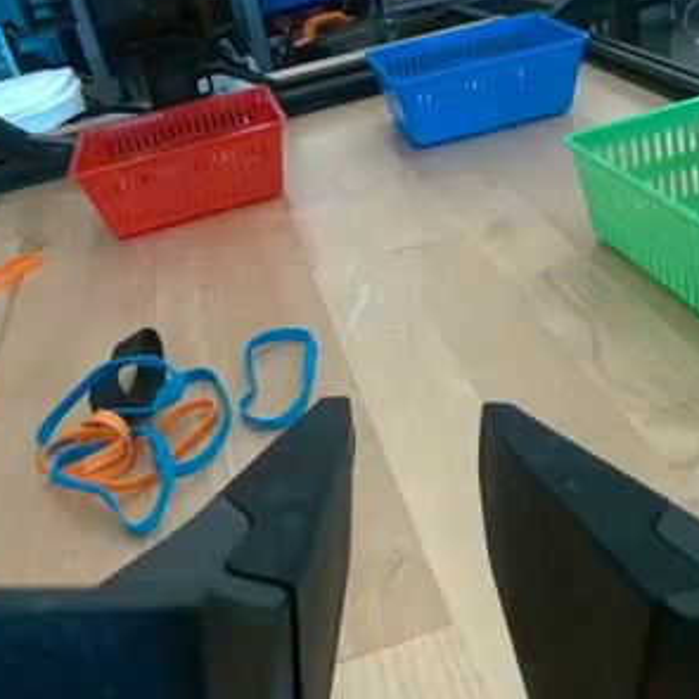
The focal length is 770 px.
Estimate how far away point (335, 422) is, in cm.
9.6
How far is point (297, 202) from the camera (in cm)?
54.8
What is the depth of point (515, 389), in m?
0.33
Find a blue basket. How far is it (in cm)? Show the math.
Pixel: (479, 79)
Edge pixels: (386, 101), (582, 54)
Size in the image = √((582 − 386)² + (101 − 54)²) = 202 px
Real size ≈ 14.9 cm
Distance from the camera = focal length × real size / size in the image = 770 × 14.9 / 202 = 56.8 cm
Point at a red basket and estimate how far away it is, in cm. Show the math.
Pixel: (181, 164)
Edge pixels: (84, 191), (280, 136)
Size in the image = √((280 − 84)² + (191 − 136)²) = 204 px
Real size ≈ 13.8 cm
Distance from the camera = focal length × real size / size in the image = 770 × 13.8 / 204 = 52.1 cm
